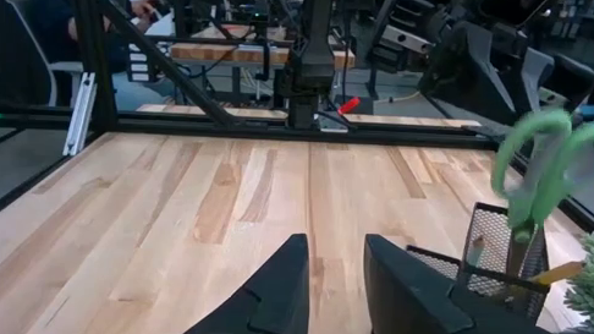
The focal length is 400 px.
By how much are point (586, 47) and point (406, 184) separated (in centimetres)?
411.9

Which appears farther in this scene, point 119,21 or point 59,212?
point 119,21

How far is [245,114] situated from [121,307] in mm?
518

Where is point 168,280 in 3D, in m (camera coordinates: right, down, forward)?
(-0.123, 0.109, 0.379)

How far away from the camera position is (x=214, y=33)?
6.479 feet

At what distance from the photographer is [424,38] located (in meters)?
0.30

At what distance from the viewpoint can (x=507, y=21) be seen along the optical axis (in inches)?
11.87

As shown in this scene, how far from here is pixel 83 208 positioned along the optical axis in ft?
1.61

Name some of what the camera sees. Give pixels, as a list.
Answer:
- scissors (542, 165)
- organizer (505, 252)
- yellow pencil (554, 274)

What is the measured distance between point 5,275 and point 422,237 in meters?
0.43

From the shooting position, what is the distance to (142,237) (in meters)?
0.44

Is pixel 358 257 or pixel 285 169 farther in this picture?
pixel 285 169

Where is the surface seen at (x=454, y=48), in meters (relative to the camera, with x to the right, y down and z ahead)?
(0.111, -0.084, 0.282)

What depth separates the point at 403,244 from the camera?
0.45m

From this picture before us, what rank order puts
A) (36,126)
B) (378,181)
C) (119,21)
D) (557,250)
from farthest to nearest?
(36,126) → (119,21) → (378,181) → (557,250)

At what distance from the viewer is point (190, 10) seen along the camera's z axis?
208.5 cm

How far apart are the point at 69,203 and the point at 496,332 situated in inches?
21.33

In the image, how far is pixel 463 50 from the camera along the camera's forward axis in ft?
0.92
